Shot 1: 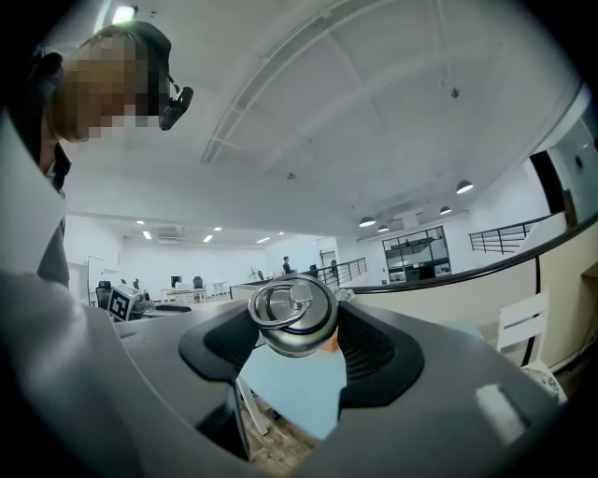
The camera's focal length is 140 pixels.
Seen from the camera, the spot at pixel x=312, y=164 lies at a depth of 3.26 meters.
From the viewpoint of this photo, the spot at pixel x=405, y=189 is 4.45 meters away.
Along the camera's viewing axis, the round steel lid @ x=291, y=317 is 0.08 meters out.
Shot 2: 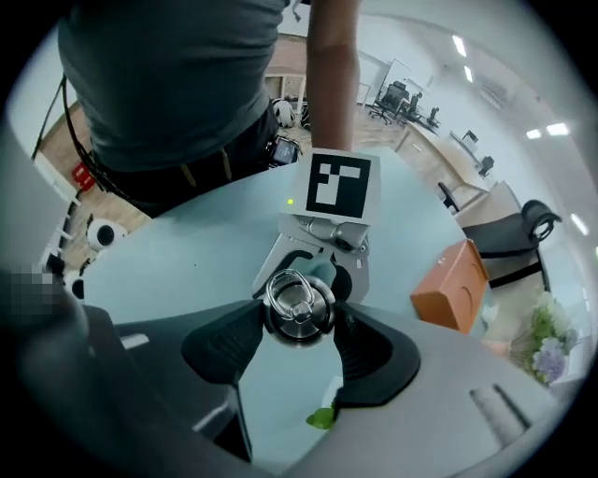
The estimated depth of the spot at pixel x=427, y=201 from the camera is 0.37 meters.
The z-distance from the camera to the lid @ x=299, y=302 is 0.09 meters.
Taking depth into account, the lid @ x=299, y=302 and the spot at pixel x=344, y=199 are 0.09 meters apart.
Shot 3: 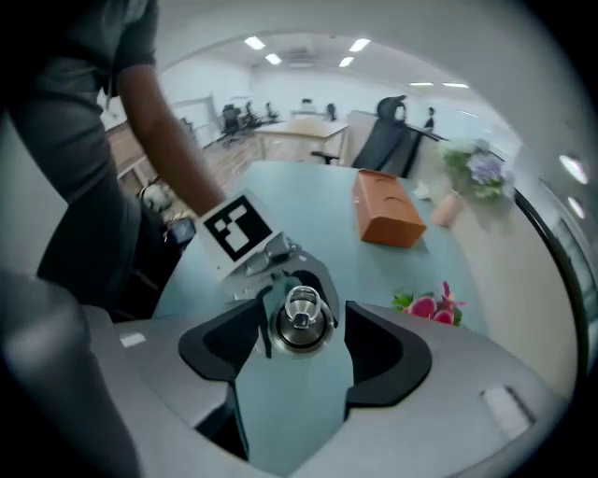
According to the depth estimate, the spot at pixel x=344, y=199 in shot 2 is 0.12 meters from the camera.
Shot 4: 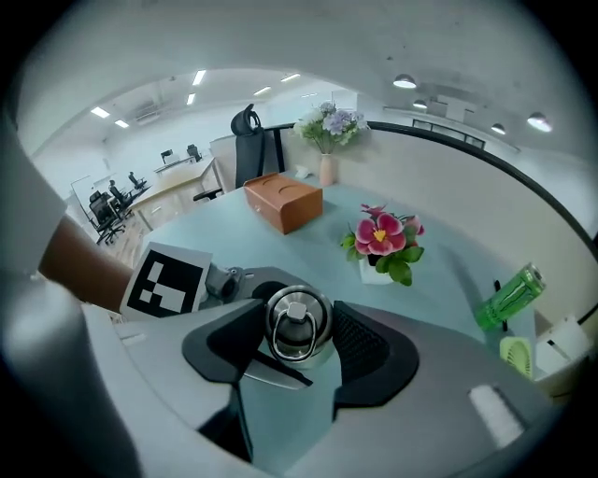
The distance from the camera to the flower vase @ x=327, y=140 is 0.47 meters.
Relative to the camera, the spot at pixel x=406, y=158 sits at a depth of 0.37 meters.
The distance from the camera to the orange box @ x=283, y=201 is 0.33 meters.
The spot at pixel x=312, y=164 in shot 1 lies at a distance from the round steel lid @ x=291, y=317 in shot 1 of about 3.64 meters.
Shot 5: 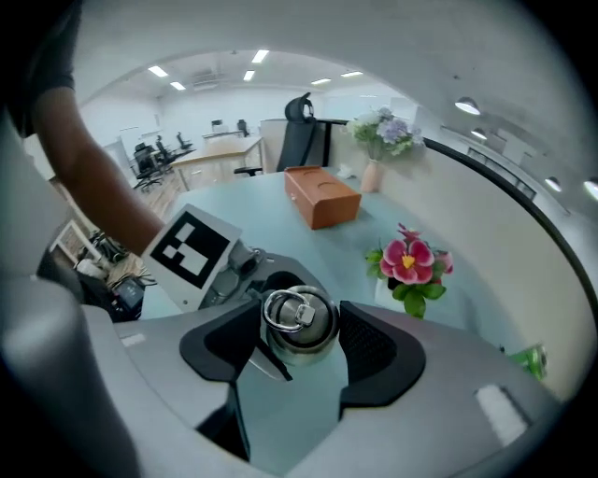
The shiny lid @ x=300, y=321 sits 0.08 meters from the camera.
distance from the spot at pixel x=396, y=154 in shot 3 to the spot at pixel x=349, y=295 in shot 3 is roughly 0.85 meters
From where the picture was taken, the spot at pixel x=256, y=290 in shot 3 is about 0.15 meters away.
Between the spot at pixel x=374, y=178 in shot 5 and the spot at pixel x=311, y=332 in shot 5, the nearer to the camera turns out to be the spot at pixel x=311, y=332 in shot 5.
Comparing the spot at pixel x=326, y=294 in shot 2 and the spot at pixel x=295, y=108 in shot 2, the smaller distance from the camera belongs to the spot at pixel x=326, y=294 in shot 2.
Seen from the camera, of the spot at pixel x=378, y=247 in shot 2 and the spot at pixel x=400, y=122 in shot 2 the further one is the spot at pixel x=400, y=122 in shot 2.
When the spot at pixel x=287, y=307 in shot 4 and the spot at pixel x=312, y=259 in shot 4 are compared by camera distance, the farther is the spot at pixel x=312, y=259 in shot 4.
